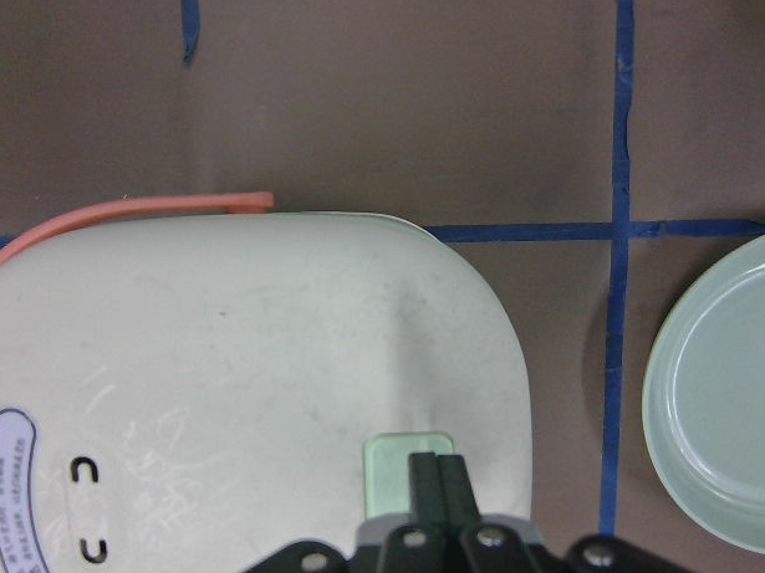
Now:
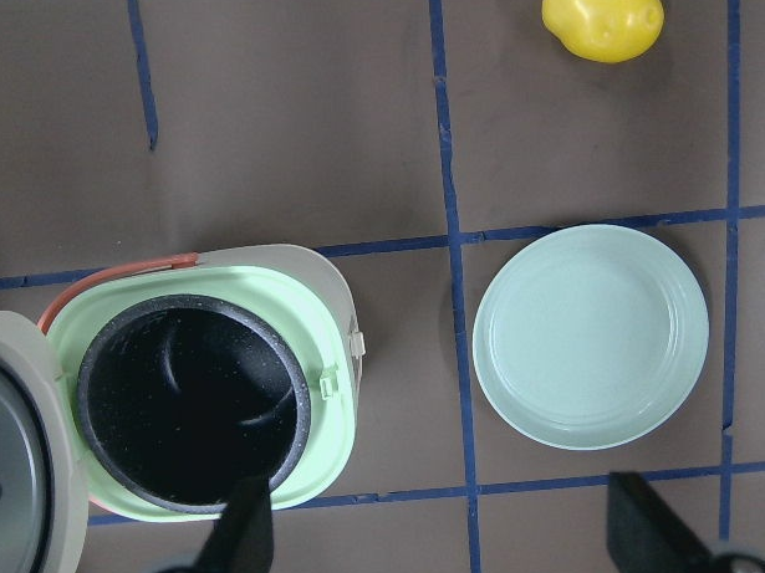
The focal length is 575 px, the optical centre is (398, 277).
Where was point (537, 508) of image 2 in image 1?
out of view
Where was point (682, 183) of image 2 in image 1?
out of view
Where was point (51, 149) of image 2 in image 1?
[38, 50]
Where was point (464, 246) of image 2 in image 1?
[634, 241]
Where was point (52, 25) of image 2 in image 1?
out of view
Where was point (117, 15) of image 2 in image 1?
out of view
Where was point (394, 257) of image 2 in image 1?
[529, 250]
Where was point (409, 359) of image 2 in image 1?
[534, 403]
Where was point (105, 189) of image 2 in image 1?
[111, 115]
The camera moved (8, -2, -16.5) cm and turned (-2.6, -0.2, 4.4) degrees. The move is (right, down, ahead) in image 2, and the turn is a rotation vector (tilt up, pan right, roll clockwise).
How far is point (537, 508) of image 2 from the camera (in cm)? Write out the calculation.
In image 1: out of view, so can't triangulate
Depth by eye ≈ 54.9 cm
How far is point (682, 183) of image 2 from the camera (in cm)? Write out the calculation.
In image 1: out of view, so can't triangulate
Depth by eye ≈ 48.7 cm
